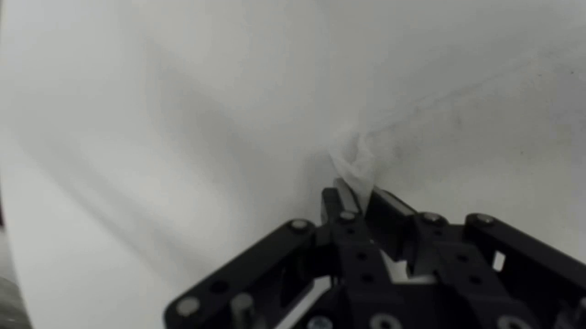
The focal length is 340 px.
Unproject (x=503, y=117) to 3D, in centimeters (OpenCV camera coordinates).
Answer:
(10.8, -2.5, 17.4)

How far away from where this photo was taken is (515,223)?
192mm

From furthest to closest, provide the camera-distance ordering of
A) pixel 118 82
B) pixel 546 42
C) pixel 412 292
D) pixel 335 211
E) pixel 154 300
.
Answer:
pixel 154 300 → pixel 118 82 → pixel 546 42 → pixel 335 211 → pixel 412 292

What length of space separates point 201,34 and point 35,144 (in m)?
0.12

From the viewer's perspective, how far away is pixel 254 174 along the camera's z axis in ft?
0.64

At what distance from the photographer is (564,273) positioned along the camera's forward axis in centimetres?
9.8

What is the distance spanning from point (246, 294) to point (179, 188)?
0.13 metres

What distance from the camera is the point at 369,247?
0.10 metres

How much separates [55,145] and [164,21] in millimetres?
102

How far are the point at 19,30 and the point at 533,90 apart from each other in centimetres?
27.0

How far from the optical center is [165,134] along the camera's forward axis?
0.19m

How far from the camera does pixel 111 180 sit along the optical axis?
206 millimetres

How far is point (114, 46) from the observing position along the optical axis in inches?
7.05

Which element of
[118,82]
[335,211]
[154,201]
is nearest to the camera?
[335,211]

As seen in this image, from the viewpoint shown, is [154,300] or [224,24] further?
[154,300]

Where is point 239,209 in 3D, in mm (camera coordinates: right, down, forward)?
(-33, 27, 205)

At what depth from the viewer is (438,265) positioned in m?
0.10

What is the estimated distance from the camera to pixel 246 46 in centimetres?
17.3

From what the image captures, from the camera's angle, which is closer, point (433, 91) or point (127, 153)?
point (433, 91)

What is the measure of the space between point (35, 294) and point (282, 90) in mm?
235

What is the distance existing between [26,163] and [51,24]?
0.09 metres

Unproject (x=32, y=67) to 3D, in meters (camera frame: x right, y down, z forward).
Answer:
(-0.145, -0.054, 0.186)

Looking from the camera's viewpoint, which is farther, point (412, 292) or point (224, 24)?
point (224, 24)
